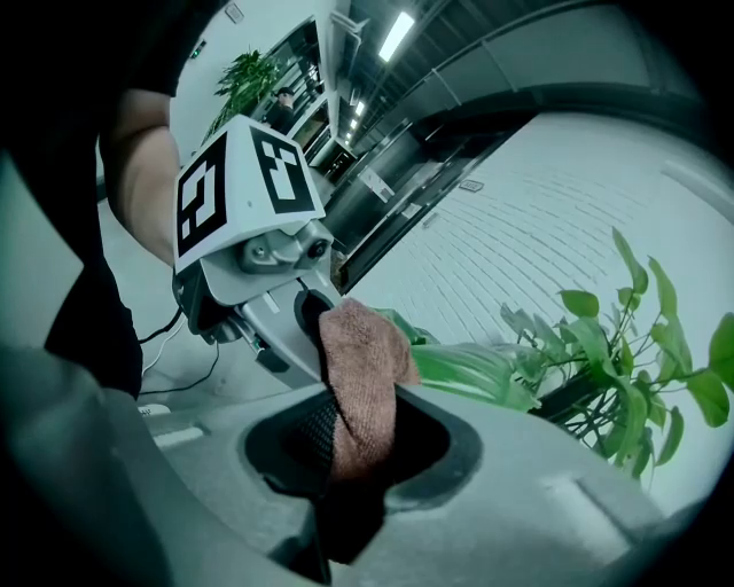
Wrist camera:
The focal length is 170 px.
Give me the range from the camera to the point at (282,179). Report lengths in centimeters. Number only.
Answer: 7.9
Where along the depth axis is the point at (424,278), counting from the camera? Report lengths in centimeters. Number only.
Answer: 114.0
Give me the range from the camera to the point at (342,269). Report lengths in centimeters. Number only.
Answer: 265.7
